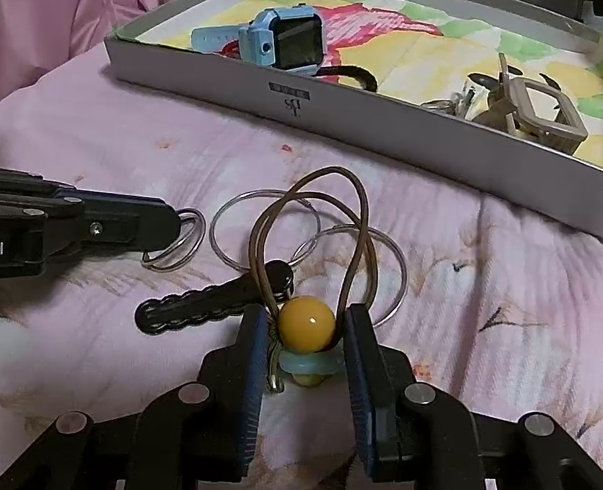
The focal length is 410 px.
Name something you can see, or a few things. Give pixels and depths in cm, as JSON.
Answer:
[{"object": "shallow grey box", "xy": [429, 140], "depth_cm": 16.8}, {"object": "black wavy clip", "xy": [198, 309], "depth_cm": 13.2}, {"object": "yellow bead", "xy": [308, 320], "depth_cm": 11.7}, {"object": "blue watch", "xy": [285, 39], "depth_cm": 20.3}]

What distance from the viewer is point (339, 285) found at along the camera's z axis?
0.143 m

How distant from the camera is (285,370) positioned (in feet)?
0.392

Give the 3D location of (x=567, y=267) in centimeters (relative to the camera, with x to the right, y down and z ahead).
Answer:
(10.5, 1.1, 13.4)

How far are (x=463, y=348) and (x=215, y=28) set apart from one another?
0.264 meters

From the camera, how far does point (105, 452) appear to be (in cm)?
6.6

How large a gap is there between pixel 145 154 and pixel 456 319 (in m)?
0.162

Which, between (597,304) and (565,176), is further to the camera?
(565,176)

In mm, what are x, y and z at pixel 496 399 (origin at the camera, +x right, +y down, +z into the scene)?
(56, 46, 102)

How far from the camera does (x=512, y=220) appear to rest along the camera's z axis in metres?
0.157

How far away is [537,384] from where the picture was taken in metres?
0.101

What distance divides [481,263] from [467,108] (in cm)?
11.6

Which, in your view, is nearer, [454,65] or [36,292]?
[36,292]

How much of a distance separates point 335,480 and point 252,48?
0.204 m

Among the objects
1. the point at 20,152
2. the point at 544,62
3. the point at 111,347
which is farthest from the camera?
the point at 544,62

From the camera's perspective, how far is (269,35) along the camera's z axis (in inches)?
7.74

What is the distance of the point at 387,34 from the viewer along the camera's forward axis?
0.282m

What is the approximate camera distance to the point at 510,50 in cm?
27.2
